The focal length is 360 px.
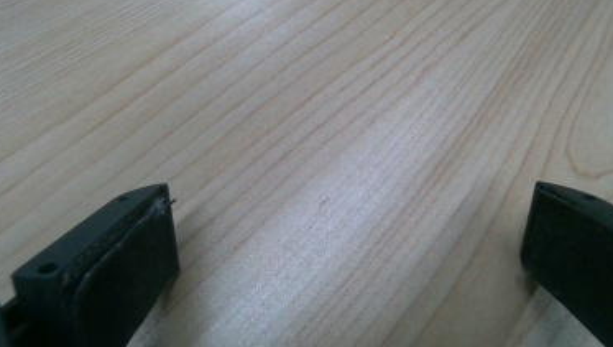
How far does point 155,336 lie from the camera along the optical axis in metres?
0.090

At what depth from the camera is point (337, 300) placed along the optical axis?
0.305 ft

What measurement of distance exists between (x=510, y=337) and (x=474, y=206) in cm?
3.5

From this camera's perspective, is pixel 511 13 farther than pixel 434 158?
Yes

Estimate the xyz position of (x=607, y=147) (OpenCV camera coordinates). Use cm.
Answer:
(9.5, -0.8, 11.1)

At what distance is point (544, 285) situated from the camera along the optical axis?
7.5 centimetres

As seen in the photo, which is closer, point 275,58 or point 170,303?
point 170,303

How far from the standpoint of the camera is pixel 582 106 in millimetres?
118

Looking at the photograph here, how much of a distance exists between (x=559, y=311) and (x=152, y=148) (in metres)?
0.123

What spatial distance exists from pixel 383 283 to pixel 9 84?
0.145 metres

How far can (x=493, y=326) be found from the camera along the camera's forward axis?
89 mm

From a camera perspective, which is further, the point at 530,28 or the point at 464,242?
the point at 530,28

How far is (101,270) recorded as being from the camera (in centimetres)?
6.0

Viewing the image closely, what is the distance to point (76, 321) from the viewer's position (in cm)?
5.5

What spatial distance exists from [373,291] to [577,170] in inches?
2.93

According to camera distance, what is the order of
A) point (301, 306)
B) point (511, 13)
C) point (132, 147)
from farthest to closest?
point (511, 13) → point (132, 147) → point (301, 306)

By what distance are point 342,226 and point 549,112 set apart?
0.265 ft

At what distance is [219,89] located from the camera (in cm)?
12.5

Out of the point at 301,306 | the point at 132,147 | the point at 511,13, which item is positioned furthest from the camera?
the point at 511,13

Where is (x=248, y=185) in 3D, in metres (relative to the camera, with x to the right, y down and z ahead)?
(-0.017, 0.003, 0.108)

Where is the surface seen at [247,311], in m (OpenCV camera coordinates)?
(-0.015, 0.036, 0.092)

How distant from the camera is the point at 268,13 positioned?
141 millimetres

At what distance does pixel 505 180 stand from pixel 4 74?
17.6cm
